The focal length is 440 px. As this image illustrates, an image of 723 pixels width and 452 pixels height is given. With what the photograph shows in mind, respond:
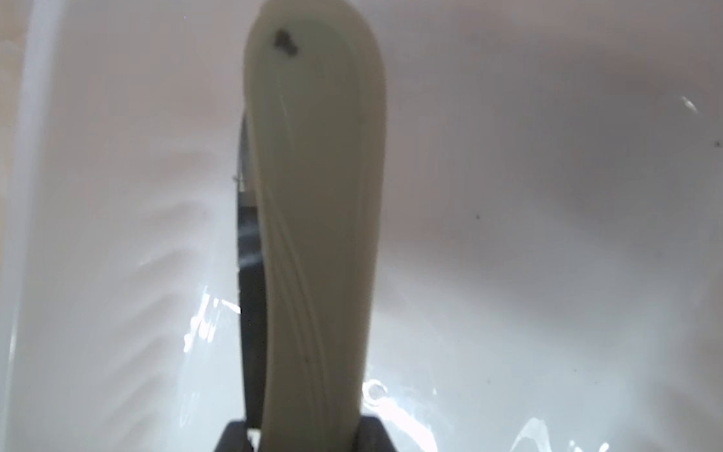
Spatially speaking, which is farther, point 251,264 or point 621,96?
point 621,96

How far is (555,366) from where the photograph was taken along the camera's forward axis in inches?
5.50

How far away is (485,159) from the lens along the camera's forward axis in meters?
0.127

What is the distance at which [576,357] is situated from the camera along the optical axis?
13.9cm

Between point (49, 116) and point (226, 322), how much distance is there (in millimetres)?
92

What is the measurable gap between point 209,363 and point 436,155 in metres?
0.102

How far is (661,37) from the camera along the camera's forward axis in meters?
0.117

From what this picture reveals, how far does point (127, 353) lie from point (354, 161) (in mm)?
96

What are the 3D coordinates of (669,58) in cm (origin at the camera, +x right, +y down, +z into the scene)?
(7.4, -3.9, 11.8)

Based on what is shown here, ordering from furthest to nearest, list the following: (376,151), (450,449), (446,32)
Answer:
(450,449), (446,32), (376,151)

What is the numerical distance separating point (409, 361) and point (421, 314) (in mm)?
15

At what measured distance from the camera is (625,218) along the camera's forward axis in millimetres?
128

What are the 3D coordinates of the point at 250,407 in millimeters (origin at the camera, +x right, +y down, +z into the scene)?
(-22, 33, 85)

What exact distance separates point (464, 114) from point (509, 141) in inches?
0.54

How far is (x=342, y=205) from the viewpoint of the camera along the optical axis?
7.4 centimetres

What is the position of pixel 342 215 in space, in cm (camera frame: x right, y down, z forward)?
(-0.4, -0.2, 7.4)

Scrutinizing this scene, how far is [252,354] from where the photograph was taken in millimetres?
82

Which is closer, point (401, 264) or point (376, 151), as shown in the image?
point (376, 151)

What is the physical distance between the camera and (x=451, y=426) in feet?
0.485

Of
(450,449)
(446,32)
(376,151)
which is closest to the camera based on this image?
(376,151)

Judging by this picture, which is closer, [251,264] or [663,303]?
[251,264]

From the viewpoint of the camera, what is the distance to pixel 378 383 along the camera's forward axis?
0.482 feet

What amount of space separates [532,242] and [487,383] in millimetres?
43
